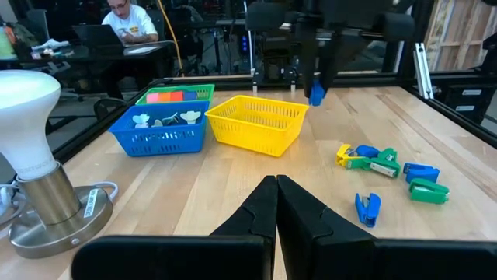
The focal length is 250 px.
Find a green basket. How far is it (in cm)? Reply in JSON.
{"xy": [204, 89], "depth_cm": 58.7}
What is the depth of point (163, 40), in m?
2.369
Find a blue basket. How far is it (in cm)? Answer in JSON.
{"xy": [176, 138], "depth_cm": 40.9}
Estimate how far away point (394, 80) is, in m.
0.685
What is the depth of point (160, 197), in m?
0.331
